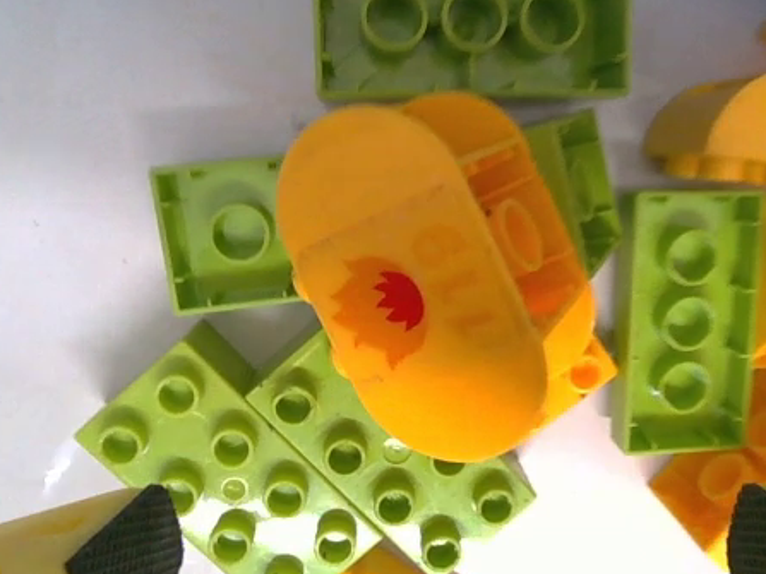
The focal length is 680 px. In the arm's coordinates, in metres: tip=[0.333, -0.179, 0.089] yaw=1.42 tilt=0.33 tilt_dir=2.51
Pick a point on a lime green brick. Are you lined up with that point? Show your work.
Lime green brick: pixel (259, 511)
Spot straight below the gripper: (404, 367)
Gap right in the image: about -0.034 m
Gap up in the image: about -0.027 m
Image right, in the arm's axes = (cos(yaw), sin(yaw)) = (cos(1.42), sin(1.42)) = (0.150, 0.989)
Image up, in the arm's axes = (-sin(yaw), cos(yaw)) = (-0.989, 0.150)
Move = gap right * image right + gap up * image up = -0.034 * (0.150, 0.989) + (-0.027) * (-0.989, 0.150) = (0.022, -0.038) m
New position = tip + move = (0.333, -0.179) + (0.022, -0.038) = (0.355, -0.217) m
Distance to move = sqrt(0.022^2 + (-0.038)^2) = 0.044 m
Lined up (within 0.02 m)? 0.044 >= 0.02, so no
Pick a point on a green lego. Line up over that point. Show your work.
Green lego: pixel (496, 14)
Spot straight below the gripper: (404, 367)
Gap right in the image: about 0.019 m
Gap up in the image: about 0.079 m
Image right, in the arm's axes = (cos(yaw), sin(yaw)) = (cos(1.42), sin(1.42)) = (0.150, 0.989)
Image up, in the arm's axes = (-sin(yaw), cos(yaw)) = (-0.989, 0.150)
Move = gap right * image right + gap up * image up = 0.019 * (0.150, 0.989) + 0.079 * (-0.989, 0.150) = (-0.075, 0.031) m
New position = tip + move = (0.333, -0.179) + (-0.075, 0.031) = (0.258, -0.148) m
Distance to move = sqrt((-0.075)^2 + 0.031^2) = 0.081 m
Lined up before the move (within 0.02 m)? 0.081 >= 0.02, so no
